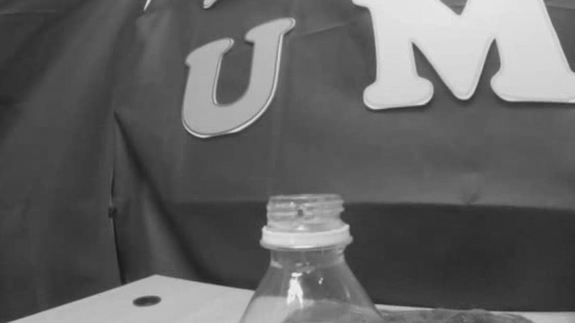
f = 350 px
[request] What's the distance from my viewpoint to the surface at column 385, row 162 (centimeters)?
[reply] 51.9 cm
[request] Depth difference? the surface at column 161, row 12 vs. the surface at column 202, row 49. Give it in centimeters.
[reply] 21.0 cm
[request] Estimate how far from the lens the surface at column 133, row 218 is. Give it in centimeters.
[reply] 93.6 cm
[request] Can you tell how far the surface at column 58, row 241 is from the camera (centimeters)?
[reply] 83.9 cm
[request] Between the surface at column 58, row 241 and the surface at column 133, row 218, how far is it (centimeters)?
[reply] 26.1 cm
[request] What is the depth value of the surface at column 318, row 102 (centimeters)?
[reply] 61.7 cm
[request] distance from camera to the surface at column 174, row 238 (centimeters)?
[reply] 82.0 cm
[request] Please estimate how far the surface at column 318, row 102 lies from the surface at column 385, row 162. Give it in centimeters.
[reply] 18.7 cm
